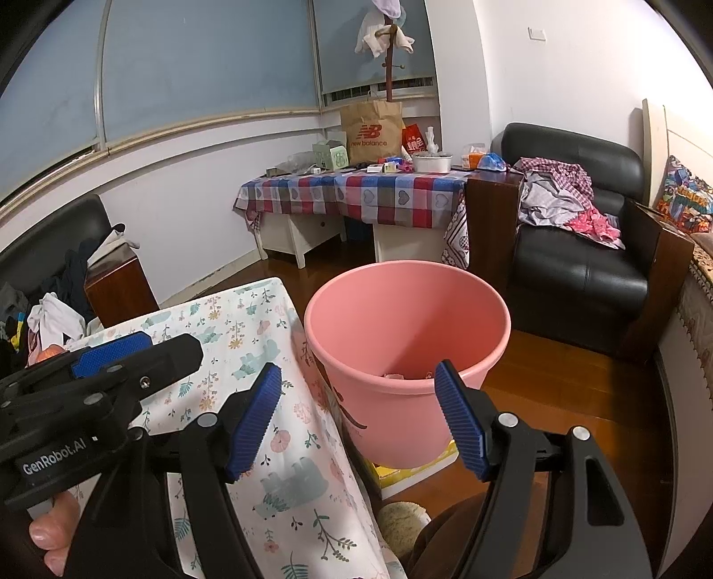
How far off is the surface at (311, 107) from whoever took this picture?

Roughly 169.4 centimetres from the viewpoint.

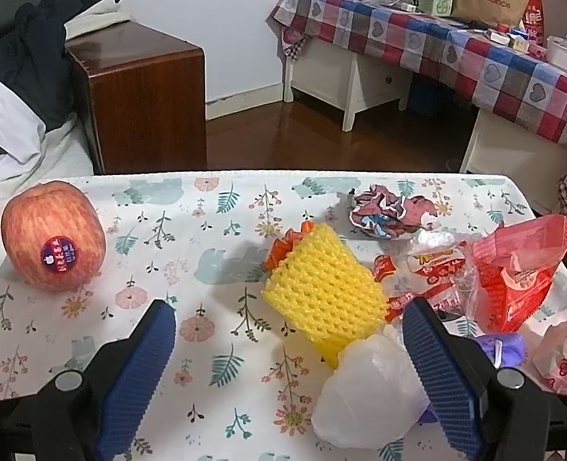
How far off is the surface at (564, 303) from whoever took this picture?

Roughly 26.6 centimetres from the viewpoint.

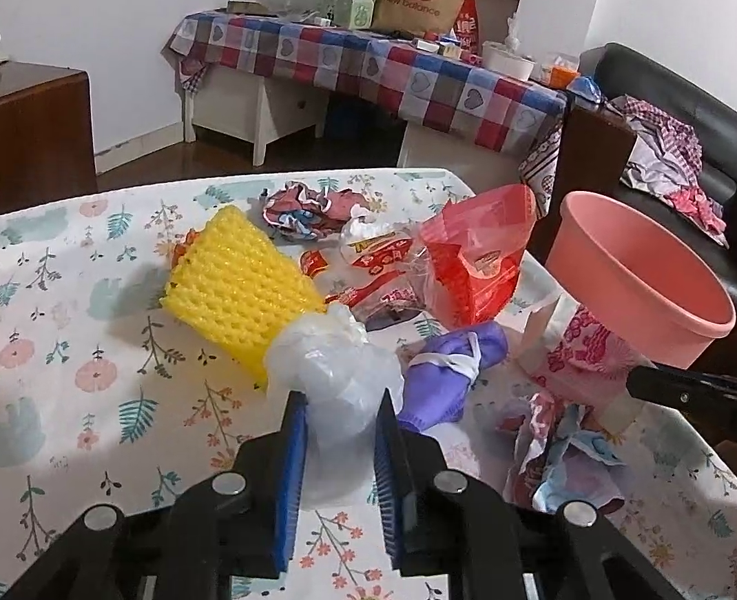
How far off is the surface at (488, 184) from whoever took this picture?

Roughly 115.4 centimetres from the viewpoint.

